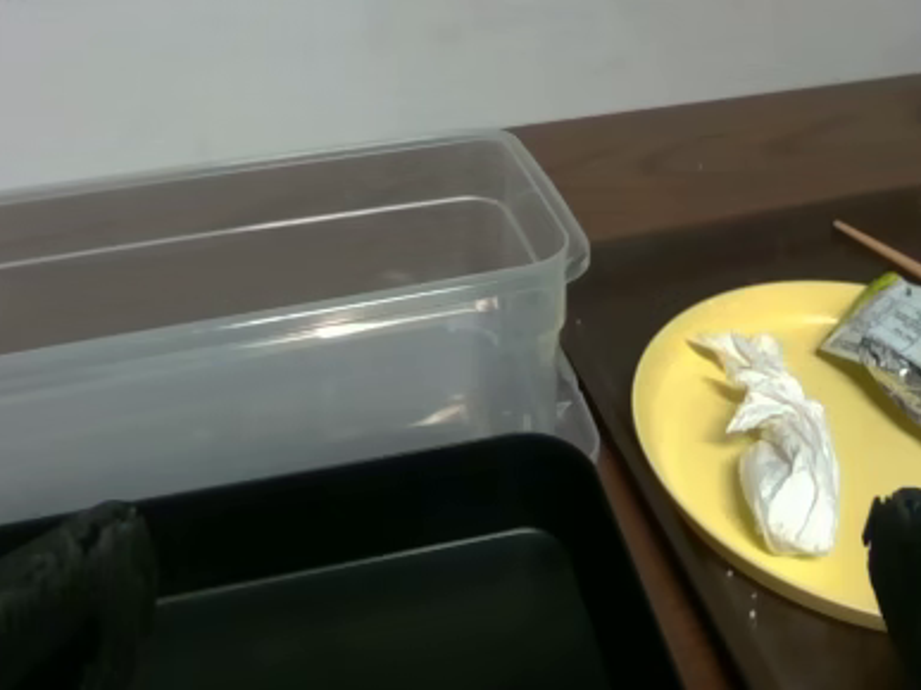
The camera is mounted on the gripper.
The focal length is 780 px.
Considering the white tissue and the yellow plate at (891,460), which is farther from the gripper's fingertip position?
The yellow plate
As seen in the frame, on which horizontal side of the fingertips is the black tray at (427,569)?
Left
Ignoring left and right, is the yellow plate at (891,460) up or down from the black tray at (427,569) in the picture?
Up
